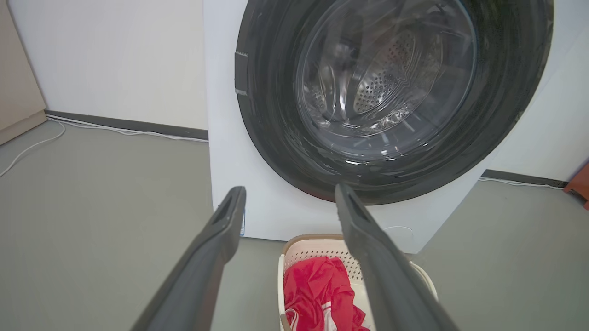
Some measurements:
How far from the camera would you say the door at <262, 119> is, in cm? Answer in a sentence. The distance between the lens and the door at <262, 119> is 41.3 cm.
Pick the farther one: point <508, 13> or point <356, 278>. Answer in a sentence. Between point <508, 13> and point <356, 278>, the one lying at greater depth is point <356, 278>.
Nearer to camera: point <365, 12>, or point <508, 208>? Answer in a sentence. Depth-wise, of point <365, 12> and point <508, 208>, the nearer is point <365, 12>.
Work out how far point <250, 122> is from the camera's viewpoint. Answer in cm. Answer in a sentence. Seen from the camera, point <250, 122> lies at a depth of 41.2 cm.
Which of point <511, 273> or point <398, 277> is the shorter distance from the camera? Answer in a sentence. Between point <398, 277> and point <511, 273>, the nearer to the camera turns out to be point <398, 277>.
